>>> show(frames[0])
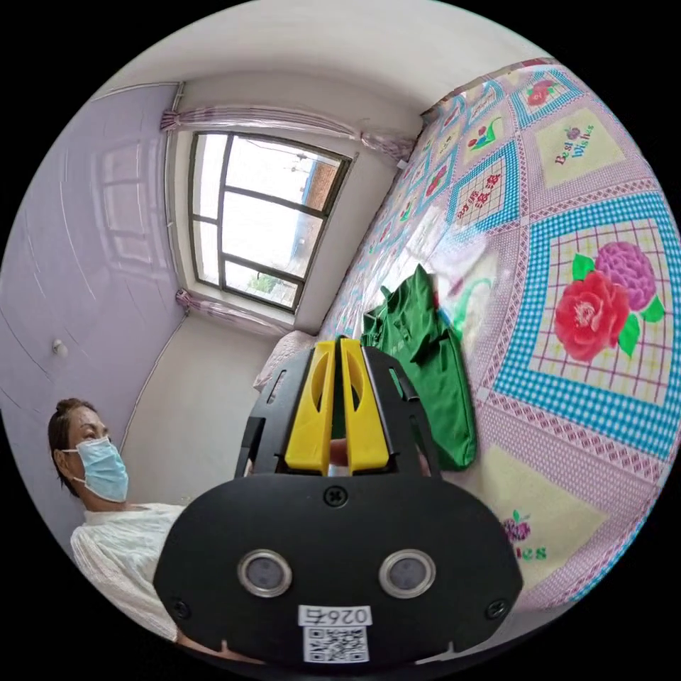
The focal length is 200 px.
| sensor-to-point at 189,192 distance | 163cm |
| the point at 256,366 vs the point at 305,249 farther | The point at 256,366 |
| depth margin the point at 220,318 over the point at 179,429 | 68cm |
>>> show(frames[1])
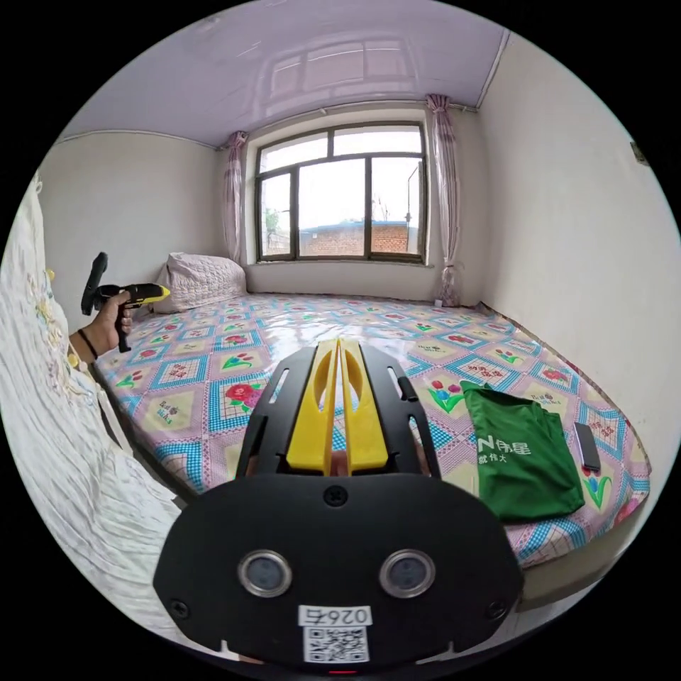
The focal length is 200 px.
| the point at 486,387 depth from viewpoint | 64cm |
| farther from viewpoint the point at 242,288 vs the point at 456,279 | The point at 242,288 |
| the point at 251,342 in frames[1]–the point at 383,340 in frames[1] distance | 73cm |
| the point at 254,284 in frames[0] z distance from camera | 277cm |
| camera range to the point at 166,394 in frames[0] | 223cm |
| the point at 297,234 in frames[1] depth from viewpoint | 235cm |
